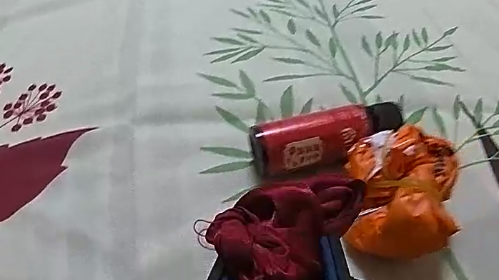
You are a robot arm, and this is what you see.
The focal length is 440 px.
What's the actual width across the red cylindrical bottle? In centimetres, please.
2.4
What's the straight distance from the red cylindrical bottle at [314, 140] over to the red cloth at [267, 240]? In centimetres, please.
8.8
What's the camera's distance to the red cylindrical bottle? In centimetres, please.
18.8
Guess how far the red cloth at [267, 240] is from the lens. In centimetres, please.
10.6
